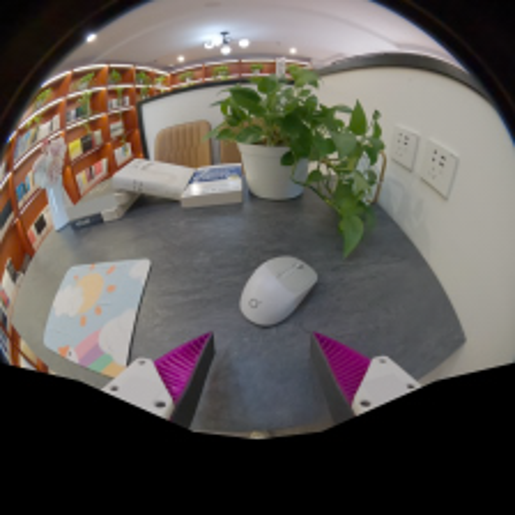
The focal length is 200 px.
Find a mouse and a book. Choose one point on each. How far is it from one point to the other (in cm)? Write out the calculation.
Mouse: at (277, 286), depth ~ 21.8 cm
Book: at (141, 175), depth ~ 41.5 cm
Difference across the image ~ 39.4 cm
Depth difference = 41.5 - 21.8 = 19.7 cm
Straight-line distance = sqrt(difference across the image**2 + depth difference**2) = sqrt(39.4**2 + 19.7**2) = 44.1 cm
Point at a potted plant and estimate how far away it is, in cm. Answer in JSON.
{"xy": [281, 127], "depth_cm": 26.6}
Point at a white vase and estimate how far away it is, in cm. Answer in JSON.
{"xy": [265, 173], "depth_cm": 38.9}
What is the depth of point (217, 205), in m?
0.43
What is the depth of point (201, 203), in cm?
42.3
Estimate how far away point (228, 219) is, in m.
0.39
